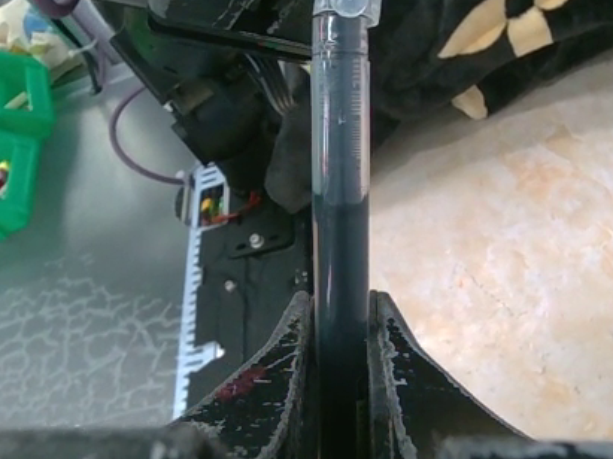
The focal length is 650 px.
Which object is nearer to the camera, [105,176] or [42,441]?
[42,441]

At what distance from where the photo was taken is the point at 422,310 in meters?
0.53

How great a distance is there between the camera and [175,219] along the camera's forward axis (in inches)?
27.67

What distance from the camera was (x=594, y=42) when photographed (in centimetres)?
56.4

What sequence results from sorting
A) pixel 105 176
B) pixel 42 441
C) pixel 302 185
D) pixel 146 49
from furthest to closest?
1. pixel 105 176
2. pixel 302 185
3. pixel 146 49
4. pixel 42 441

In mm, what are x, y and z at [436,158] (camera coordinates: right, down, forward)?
(125, -68, 609)

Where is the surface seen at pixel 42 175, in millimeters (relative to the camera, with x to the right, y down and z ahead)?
(-332, -69, 847)

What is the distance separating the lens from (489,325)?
1.631 ft

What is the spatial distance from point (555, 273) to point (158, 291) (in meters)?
0.38

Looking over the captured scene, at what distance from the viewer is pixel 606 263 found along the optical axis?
19.05 inches

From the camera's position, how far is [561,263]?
0.50 metres

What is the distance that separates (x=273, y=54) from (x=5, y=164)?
74.6cm

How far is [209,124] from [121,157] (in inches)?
10.75

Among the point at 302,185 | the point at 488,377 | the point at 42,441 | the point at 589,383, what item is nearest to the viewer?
the point at 42,441

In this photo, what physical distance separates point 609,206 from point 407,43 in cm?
21.5

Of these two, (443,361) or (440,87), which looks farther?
(440,87)

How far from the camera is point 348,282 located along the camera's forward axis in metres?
0.11

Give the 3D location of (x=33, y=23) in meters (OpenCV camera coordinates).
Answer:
(-0.367, -0.280, 0.901)

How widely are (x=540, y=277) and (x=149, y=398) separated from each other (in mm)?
353

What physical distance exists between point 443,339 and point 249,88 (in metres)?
0.26

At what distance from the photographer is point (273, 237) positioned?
2.058ft

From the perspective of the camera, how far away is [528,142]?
1.884 ft

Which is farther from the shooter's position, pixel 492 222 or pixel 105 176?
pixel 105 176
